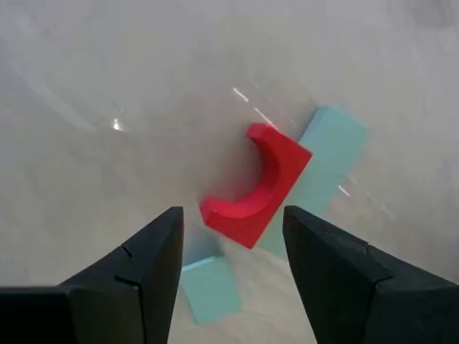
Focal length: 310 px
Q1. Should someone push the teal bar rightward, as the camera sees it, to bring it within the gripper's reach?
A1. No.

Q2. Would a gripper moving from the red arch block seen at (259, 189) to the teal bar need to go rightward in the frame?
A2. Yes.

Q3. If this photo were rotated 180 degrees, which would then sit nearer the bottom edge, the teal bar or the teal cube seen at (208, 289)?
A3. The teal bar.

Q4. If objects were handed over in order from the top of the image to the bottom, which of the teal cube seen at (208, 289) or the teal bar would be handed over first?
A4. The teal bar.

